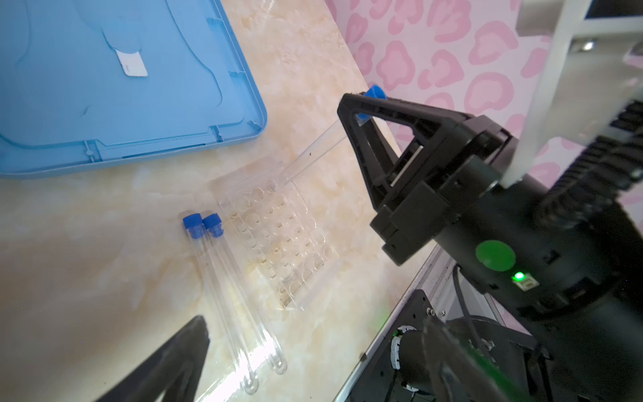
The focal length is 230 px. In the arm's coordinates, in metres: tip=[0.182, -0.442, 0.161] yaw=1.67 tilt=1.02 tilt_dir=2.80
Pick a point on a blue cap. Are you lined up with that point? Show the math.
Blue cap: at (193, 222)
Going straight down, the gripper lands at: (218, 318)
Offset right in the image ≈ -0.037 m
Offset up in the image ≈ 0.076 m
Image right, in the arm's axes = (cos(yaw), sin(yaw)) = (cos(1.67), sin(1.67)) = (-0.099, 0.995)
Image up, in the arm's axes = (-sin(yaw), cos(yaw)) = (-0.995, -0.099)
Move = offset right × image right + offset up × image up = -0.037 × (-0.099, 0.995) + 0.076 × (-0.995, -0.099) = (-0.072, -0.044) m
Goal = tip + move = (0.182, -0.442) + (-0.072, -0.044) = (0.110, -0.486) m
Distance to move = √((-0.072)² + (-0.044)²) = 0.084 m
Lined up (within 0.02 m)? 0.084 ≥ 0.02, so no
